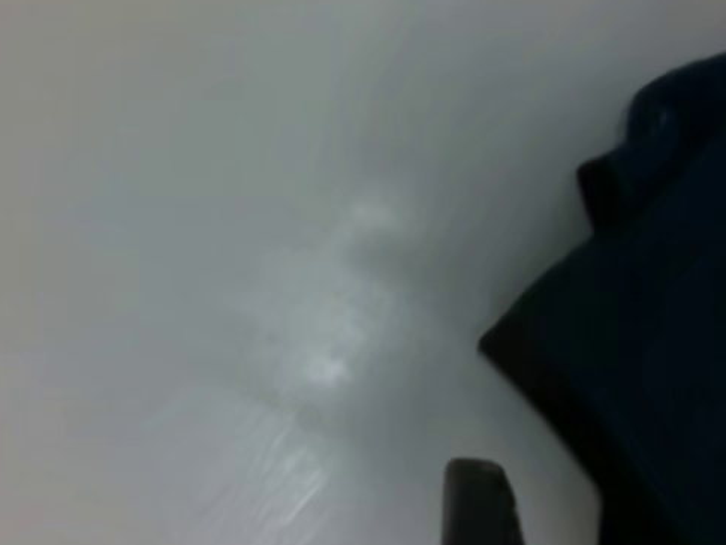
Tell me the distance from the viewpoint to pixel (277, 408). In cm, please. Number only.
20.9

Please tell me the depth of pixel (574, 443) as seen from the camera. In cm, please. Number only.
20.1

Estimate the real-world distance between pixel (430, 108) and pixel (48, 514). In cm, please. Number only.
12.9

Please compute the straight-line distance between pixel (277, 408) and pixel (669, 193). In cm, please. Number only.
9.8

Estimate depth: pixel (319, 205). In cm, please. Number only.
21.1

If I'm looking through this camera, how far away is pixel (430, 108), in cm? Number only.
21.3

